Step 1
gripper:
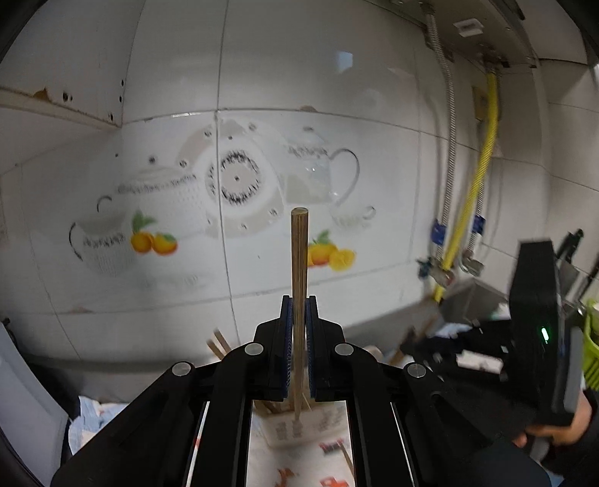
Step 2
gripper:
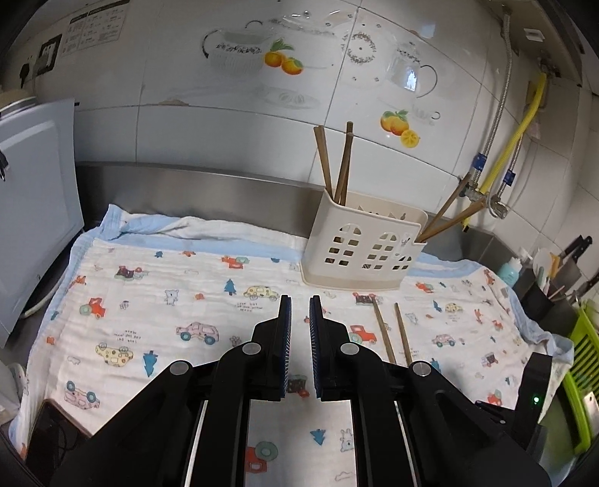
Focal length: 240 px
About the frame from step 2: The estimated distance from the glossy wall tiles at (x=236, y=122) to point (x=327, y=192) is 0.193 m.
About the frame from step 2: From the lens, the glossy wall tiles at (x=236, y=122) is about 0.342 m away.
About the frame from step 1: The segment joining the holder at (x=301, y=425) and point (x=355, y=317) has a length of 0.230 m.
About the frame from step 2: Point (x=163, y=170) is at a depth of 0.338 m.
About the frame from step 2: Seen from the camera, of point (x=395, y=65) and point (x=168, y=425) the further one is point (x=395, y=65).
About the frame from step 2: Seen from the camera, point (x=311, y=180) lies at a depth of 0.425 m.
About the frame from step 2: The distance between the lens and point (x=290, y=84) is 0.317 m.
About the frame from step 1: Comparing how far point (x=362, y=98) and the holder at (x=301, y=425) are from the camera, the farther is point (x=362, y=98).
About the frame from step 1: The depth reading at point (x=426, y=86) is 0.321 m.
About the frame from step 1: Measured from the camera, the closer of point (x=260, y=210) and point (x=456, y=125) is point (x=260, y=210).
